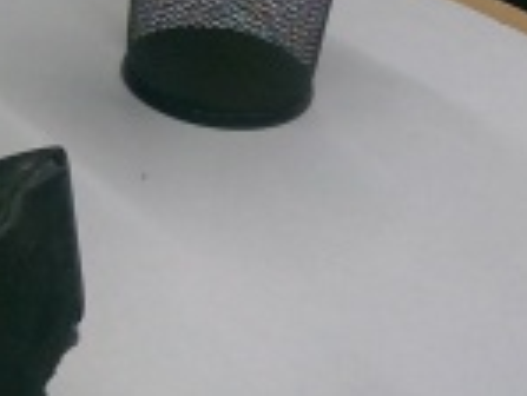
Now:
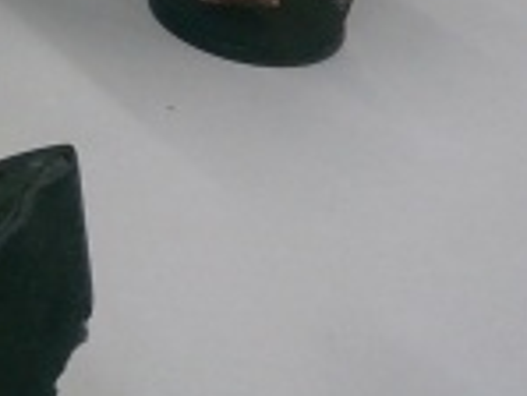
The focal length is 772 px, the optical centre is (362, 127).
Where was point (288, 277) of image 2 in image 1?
[261, 336]
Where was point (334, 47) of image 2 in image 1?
[302, 107]
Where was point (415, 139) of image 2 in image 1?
[386, 192]
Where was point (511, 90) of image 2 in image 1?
[479, 137]
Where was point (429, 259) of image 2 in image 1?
[401, 310]
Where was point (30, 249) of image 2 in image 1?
on the gripper
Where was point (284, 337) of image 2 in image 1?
out of view
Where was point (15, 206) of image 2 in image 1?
on the gripper
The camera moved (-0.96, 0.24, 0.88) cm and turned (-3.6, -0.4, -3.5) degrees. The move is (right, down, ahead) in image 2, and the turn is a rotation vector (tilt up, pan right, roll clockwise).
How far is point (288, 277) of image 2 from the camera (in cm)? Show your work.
Match in image 1: (261, 336)
Lens distortion: small
Corrected for the turn = (261, 336) rotated by (3.6, 0.4, 3.5) degrees = (257, 278)
Disparity in x = 257 − 288 = -31 px
Pixels from centre = 257 − 362 = -105 px
Depth = (focal length × move right − pixels from centre × move ahead) ÷ disparity = (772 × (-0.96) − (-105) × 0.88) ÷ (-31) = (-741.12 − (-92.4)) ÷ (-31) = -648.72 ÷ (-31) = 20.9 cm
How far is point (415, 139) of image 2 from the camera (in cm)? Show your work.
Match in image 1: (386, 192)
Lens distortion: small
Corrected for the turn = (386, 192) rotated by (3.6, 0.4, 3.5) degrees = (389, 145)
Disparity in x = 389 − 415 = -26 px
Pixels from centre = 389 − 362 = 27 px
Depth = (focal length × move right − pixels from centre × move ahead) ÷ disparity = (772 × (-0.96) − 27 × 0.88) ÷ (-26) = (-741.12 − 23.76) ÷ (-26) = -764.88 ÷ (-26) = 29.4 cm
